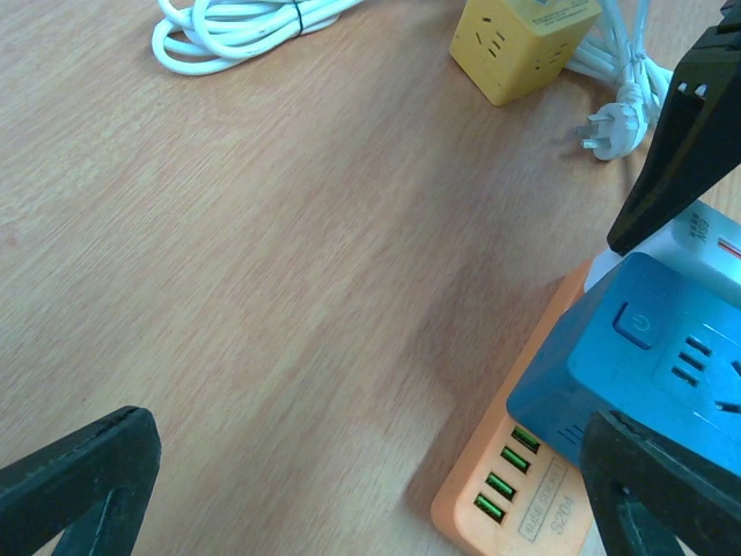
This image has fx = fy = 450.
Operator: Which would a lidar pulse from the camera bounce back from later: the white plug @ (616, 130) or the blue socket block @ (646, 348)?
Robot: the white plug
Operator: Scanning the photo from its left edge to its right, does the centre come after or before the white plug?
Robot: before
Operator: A robot must reject the incorrect claim about distance to the camera. Which does it reject: the yellow cube adapter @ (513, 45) is nearer or the blue socket block @ (646, 348) is nearer?
Robot: the yellow cube adapter is nearer
Operator: Reading the image from its top edge downward, does the blue socket block @ (646, 348) come after the white plug?
Robot: yes
